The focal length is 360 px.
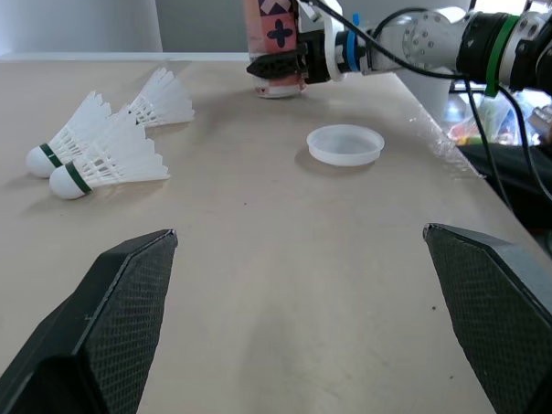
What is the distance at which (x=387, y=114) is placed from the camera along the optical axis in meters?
0.42

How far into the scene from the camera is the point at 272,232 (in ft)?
0.77

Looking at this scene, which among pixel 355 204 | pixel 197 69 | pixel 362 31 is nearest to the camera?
pixel 355 204

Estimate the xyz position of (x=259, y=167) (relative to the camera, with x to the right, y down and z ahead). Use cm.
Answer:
(-1.4, -3.4, 31.3)

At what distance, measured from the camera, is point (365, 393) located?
14.2 cm

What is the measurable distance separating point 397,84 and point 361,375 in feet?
1.59

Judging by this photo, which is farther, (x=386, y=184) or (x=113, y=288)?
(x=386, y=184)

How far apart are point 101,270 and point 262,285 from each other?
0.13 metres

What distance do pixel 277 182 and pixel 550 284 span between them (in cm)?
23.4

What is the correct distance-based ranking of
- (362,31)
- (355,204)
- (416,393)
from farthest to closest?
(362,31) → (355,204) → (416,393)

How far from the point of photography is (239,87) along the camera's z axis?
0.54 meters

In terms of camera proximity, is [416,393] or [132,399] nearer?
[132,399]

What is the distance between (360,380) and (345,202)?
0.14m

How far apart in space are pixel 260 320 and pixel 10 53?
36.04 inches

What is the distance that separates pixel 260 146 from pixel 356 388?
0.25 metres

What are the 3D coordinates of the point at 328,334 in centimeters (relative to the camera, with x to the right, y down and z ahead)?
(2.5, 6.0, 16.7)

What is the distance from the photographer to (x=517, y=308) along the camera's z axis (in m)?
0.06

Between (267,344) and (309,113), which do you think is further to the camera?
(309,113)

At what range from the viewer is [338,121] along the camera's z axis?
16.05 inches

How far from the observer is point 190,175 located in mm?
302

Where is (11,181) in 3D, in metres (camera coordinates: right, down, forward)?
(-0.220, -0.021, 0.300)

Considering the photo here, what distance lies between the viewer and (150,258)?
8.3cm

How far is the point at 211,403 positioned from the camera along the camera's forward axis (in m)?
0.14
